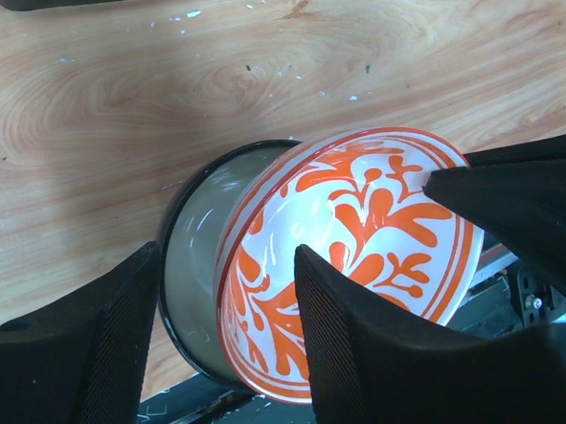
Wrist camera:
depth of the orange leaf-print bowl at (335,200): 6.9 inches
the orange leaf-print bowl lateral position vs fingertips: right by 1.8 inches
